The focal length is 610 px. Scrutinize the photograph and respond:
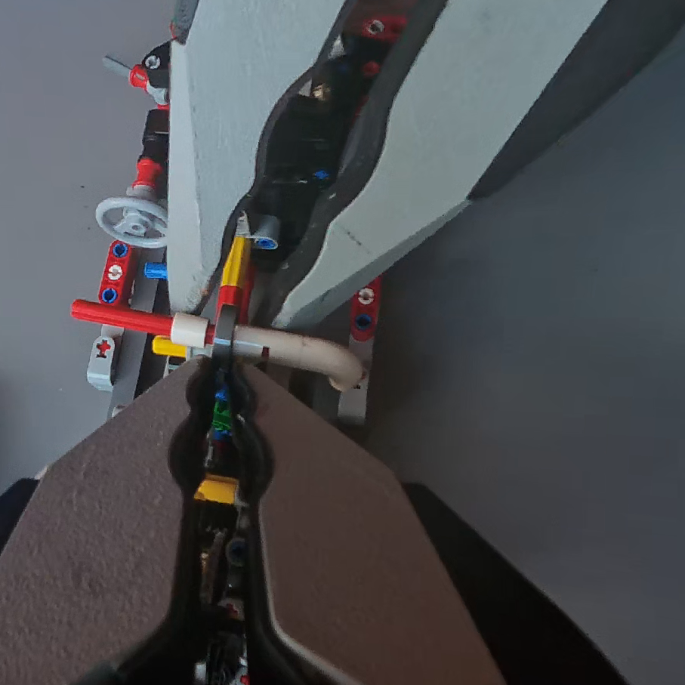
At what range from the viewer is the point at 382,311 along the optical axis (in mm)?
210

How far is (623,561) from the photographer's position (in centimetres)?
18.5

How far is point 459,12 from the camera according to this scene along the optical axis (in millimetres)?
122

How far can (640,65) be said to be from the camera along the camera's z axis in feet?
0.42

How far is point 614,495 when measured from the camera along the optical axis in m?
0.19

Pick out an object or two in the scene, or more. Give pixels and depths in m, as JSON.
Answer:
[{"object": "worktop", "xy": [600, 484], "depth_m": 0.193}, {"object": "brick model", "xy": [129, 248], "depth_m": 0.191}]

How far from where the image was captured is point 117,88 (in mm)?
240

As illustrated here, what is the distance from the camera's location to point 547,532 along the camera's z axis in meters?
0.19

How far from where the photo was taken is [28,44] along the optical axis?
0.812 feet
